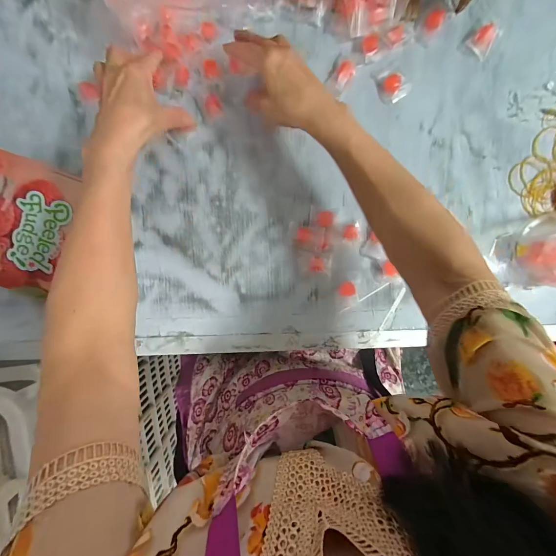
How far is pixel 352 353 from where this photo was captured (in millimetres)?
464

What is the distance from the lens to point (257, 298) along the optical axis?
39.0 cm

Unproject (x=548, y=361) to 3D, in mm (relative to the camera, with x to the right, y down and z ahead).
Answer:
(191, 59, 196)

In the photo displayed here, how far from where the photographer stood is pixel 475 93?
379 mm

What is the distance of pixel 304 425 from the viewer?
30.3cm

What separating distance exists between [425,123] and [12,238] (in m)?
0.56

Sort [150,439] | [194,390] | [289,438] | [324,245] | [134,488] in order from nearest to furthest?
1. [134,488]
2. [289,438]
3. [324,245]
4. [194,390]
5. [150,439]

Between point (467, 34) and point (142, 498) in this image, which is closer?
point (142, 498)

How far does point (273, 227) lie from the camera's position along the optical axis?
38.8 cm

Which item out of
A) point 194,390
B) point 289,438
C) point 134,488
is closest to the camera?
point 134,488

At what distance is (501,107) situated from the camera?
37.9cm

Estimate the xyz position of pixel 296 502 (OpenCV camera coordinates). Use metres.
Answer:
(0.014, 0.176, 0.217)

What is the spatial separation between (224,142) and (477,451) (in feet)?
1.36

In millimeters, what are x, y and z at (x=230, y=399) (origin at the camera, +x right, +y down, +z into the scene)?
(-71, 182, 415)

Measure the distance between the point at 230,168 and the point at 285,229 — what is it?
0.11 metres

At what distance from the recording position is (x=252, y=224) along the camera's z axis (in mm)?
387

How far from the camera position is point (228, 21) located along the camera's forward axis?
36.7 cm

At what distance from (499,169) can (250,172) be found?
1.131 ft

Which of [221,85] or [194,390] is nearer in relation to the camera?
[221,85]

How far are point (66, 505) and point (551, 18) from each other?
70.4cm

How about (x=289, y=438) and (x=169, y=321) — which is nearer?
(x=289, y=438)

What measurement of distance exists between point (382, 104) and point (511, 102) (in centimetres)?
17.4

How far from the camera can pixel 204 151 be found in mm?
381
